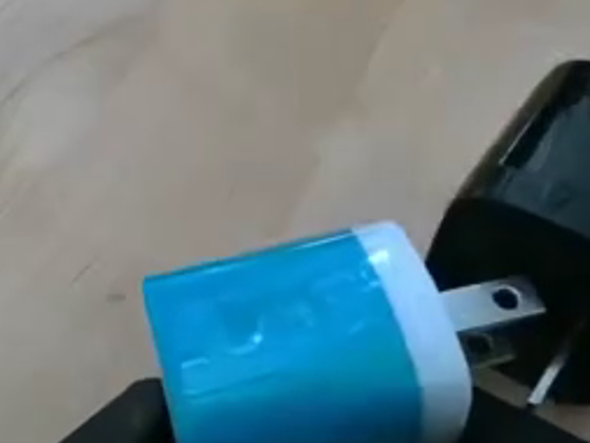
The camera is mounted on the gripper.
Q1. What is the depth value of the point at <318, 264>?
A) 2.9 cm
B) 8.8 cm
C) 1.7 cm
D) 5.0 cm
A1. B) 8.8 cm

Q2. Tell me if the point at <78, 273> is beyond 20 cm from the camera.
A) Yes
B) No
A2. B) No

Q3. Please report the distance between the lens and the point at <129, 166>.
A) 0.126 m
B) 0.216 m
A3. A) 0.126 m

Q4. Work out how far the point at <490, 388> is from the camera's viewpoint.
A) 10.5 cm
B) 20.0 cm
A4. A) 10.5 cm

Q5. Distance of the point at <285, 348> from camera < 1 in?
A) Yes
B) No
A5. B) No

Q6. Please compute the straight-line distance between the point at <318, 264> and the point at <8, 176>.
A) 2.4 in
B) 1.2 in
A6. A) 2.4 in

